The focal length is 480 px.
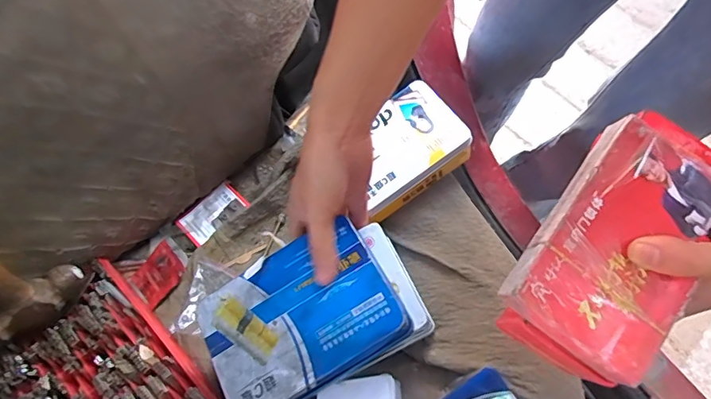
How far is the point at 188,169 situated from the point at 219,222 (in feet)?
0.249

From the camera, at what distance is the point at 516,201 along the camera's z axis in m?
0.697

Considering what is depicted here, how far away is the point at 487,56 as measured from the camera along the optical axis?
2.037 ft

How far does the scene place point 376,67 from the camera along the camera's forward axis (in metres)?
0.313

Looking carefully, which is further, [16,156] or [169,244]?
[169,244]

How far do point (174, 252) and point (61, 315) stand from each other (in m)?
0.114

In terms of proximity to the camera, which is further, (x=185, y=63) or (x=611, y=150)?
(x=185, y=63)

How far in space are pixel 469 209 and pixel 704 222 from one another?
8.41 inches

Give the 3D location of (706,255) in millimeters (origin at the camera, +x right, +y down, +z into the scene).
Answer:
(186, 30, 255)

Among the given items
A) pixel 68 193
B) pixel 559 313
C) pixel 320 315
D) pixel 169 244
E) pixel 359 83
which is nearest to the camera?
pixel 559 313

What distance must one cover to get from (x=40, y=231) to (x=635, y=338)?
453 mm

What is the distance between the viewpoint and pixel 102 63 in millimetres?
352

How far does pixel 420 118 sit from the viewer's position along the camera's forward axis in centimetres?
46.8

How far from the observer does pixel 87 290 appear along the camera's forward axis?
482mm

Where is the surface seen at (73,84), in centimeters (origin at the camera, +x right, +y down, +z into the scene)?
(-20.5, -8.3, 35.1)

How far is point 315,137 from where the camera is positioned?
1.094 ft

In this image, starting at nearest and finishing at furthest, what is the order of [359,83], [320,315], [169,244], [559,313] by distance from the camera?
[559,313] → [359,83] → [320,315] → [169,244]

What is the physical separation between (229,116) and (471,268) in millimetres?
261

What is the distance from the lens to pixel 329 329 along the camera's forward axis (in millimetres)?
353

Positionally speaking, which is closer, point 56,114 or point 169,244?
point 56,114

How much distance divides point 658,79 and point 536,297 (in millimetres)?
365

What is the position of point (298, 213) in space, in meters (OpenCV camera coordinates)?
(-0.044, 0.011, 0.373)

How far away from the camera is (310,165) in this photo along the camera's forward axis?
0.339 meters
